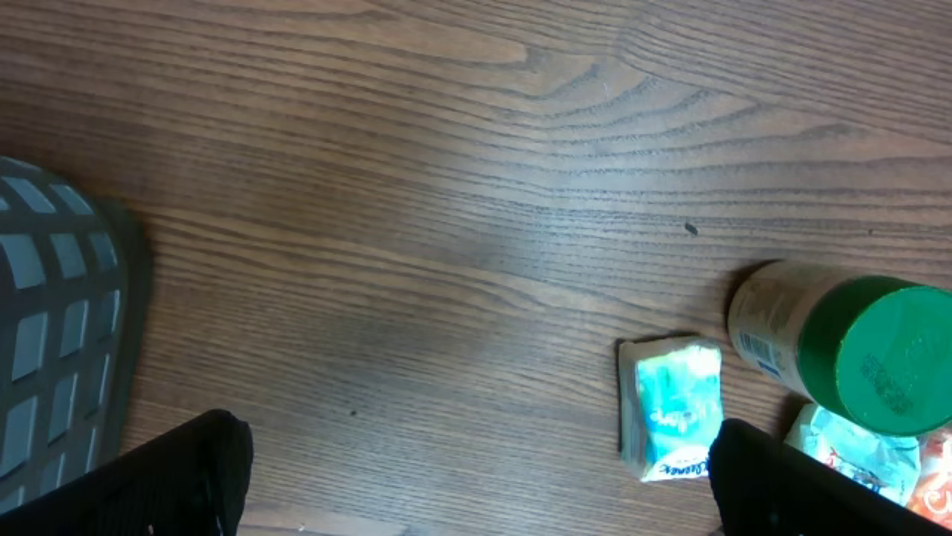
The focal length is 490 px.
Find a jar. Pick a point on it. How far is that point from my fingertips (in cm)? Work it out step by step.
Where the fingertips would meet: at (472, 440), depth ≈ 9.5 cm
Jar: at (841, 329), depth ≈ 19.9 cm
Forward = object depth - fingertip depth = 19.9 - 9.5 = 10.4 cm
Right of the fingertips ≈ 15.2 cm
Down from the fingertips ≈ -0.9 cm
Straight-line distance = sqrt(forward^2 + right^2 + down^2) = sqrt(10.4^2 + 15.2^2 + (-0.9)^2) = 18.4 cm
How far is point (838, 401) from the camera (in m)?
0.201
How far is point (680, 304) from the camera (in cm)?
27.8
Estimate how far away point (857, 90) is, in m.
0.265
